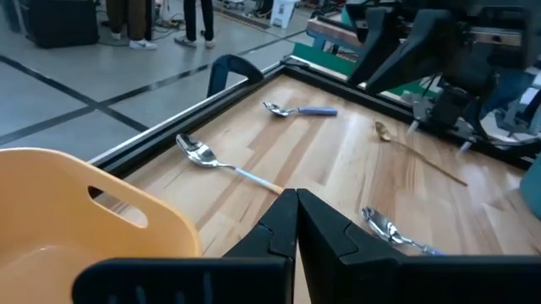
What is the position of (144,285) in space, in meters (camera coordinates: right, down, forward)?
(-0.016, 0.017, 0.034)

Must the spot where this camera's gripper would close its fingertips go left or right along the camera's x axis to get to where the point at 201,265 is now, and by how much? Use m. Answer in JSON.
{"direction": "left", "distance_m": 0.019}

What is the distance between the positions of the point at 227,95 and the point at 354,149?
22.4cm

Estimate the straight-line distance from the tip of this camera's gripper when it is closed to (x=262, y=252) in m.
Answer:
0.053

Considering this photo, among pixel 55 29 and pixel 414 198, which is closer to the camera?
pixel 414 198

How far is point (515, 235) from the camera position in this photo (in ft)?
1.180

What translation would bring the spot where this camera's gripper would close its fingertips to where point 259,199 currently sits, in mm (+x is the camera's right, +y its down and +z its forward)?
(-24, 30, 188)

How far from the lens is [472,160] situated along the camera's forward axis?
1.709 feet

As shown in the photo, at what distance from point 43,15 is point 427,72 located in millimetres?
3113

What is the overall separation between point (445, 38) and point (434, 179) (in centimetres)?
27.1

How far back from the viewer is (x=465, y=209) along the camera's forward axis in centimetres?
37.9

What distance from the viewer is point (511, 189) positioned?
1.519 ft

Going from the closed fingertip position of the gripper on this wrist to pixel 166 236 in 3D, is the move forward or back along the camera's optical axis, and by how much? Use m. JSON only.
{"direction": "forward", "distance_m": 0.057}

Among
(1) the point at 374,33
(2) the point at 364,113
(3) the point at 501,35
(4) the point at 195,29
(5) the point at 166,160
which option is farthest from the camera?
(4) the point at 195,29

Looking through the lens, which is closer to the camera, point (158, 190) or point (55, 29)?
point (158, 190)

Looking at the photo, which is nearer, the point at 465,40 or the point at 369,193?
the point at 465,40

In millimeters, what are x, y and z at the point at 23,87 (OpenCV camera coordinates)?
(-1707, -460, 1857)

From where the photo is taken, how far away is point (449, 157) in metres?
0.505

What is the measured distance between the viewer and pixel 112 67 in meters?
2.434

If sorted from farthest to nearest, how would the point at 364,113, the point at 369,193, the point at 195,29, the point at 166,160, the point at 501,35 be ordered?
1. the point at 195,29
2. the point at 364,113
3. the point at 369,193
4. the point at 166,160
5. the point at 501,35

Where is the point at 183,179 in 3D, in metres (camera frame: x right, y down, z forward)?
(-0.095, 0.027, 0.293)

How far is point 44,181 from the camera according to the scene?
0.575 ft

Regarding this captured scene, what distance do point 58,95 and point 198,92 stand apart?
1012 mm

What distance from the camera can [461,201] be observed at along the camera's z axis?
0.395 metres

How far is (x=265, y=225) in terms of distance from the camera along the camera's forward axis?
0.072m

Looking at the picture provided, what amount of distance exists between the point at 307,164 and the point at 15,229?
294 millimetres

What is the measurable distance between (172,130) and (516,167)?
64.9 cm
